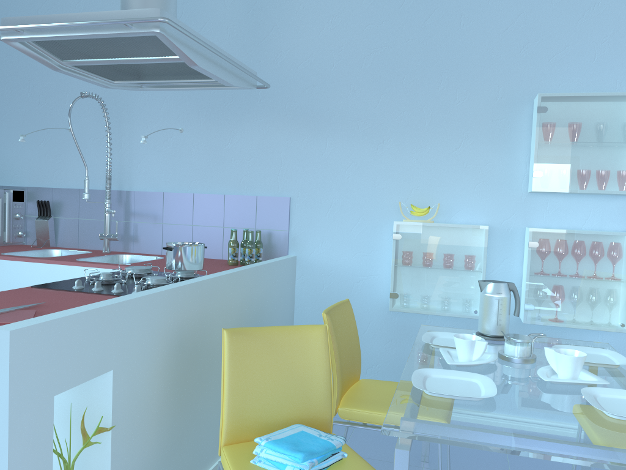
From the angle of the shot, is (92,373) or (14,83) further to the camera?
(14,83)

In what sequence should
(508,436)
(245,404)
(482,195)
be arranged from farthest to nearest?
(482,195) → (245,404) → (508,436)

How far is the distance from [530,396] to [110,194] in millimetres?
2533

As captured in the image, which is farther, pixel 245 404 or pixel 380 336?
pixel 380 336

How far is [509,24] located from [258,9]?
1328 mm

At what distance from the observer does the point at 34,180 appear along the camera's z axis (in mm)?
3454

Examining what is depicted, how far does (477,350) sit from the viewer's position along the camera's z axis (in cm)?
173

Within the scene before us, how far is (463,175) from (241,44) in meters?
1.42

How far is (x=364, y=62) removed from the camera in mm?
2860

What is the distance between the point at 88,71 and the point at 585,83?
222 centimetres

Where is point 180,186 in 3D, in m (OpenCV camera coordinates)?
(-0.78, -0.28, 3.18)

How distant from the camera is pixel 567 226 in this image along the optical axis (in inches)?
103

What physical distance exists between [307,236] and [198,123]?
914mm

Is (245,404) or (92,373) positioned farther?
(245,404)

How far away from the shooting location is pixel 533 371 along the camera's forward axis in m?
1.71

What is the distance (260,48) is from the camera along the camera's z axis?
3.01 meters

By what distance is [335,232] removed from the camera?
294 cm

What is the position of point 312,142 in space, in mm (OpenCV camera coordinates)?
(-5, -501, 2954)

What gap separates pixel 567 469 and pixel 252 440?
1505 millimetres

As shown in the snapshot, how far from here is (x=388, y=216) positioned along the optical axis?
286 centimetres

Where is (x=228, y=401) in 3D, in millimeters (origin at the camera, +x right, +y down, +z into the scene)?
(-247, 487, 1591)

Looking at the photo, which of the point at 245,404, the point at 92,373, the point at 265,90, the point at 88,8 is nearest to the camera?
the point at 92,373

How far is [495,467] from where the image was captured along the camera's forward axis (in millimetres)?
2313
